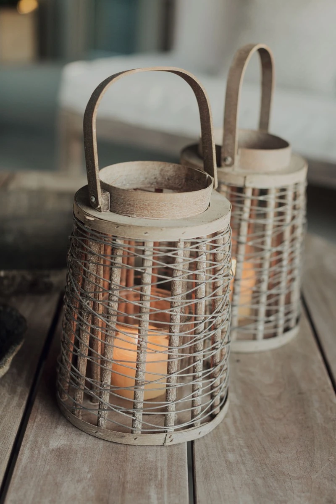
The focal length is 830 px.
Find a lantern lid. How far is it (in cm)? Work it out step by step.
Pixel: (153, 224)
Endpoints: (73, 214), (229, 221)
Apparent span = √((229 - 73)² + (221 - 214)²) = 156 px
Actual span ≈ 15.6 cm
Depth = focal length · actual span / apparent span = 830 · 15.6 / 156 = 83.0 cm
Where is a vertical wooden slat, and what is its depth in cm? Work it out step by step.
Pixel: (143, 337)
Endpoints: (136, 433), (148, 241)
Apparent span = √((148 - 136)² + (433 - 241)²) = 192 px
Actual span ≈ 19.6 cm
Depth = focal length · actual span / apparent span = 830 · 19.6 / 192 = 84.7 cm
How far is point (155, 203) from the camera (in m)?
0.827
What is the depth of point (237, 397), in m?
0.972
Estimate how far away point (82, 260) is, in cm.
85.5
